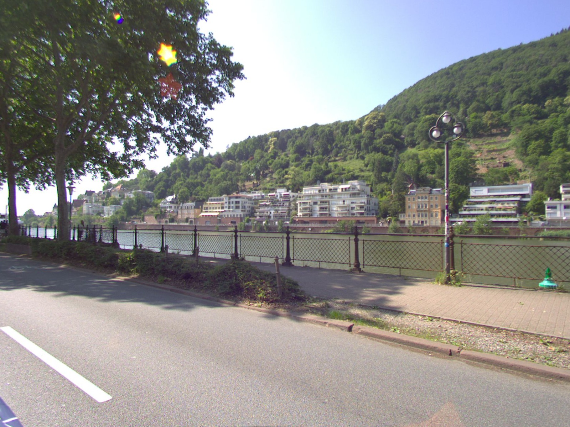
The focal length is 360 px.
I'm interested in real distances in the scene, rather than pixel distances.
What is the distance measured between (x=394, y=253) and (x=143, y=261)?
22.7 feet

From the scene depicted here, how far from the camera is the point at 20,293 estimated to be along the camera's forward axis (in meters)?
7.32

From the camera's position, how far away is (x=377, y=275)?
9843mm

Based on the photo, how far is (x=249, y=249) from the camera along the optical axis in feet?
42.3

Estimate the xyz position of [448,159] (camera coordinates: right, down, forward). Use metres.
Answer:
(3.73, -1.20, 8.41)

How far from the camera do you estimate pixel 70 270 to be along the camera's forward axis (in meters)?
11.7

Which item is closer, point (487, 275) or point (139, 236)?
point (487, 275)

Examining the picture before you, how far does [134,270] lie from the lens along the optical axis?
1017 centimetres

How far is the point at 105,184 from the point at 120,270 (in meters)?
25.0

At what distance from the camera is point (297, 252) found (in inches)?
464

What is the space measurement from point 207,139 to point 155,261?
14020 mm

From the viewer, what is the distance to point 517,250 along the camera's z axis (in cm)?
811

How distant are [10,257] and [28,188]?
40.6 meters

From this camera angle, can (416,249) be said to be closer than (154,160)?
Yes

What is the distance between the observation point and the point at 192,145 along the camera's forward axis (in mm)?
22257

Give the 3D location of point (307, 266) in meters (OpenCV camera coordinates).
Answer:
(0.70, 1.67, 11.51)

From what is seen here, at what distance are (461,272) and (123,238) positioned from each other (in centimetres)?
1639

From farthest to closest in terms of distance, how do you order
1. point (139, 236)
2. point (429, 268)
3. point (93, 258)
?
point (139, 236) → point (93, 258) → point (429, 268)

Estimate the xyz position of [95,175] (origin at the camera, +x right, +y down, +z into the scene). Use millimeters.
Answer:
(-17913, -3506, 32479)

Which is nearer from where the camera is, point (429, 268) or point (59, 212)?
point (429, 268)

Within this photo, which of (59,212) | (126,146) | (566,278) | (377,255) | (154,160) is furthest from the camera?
(126,146)

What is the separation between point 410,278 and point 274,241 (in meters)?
4.69

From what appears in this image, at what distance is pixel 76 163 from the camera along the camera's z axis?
1375 inches
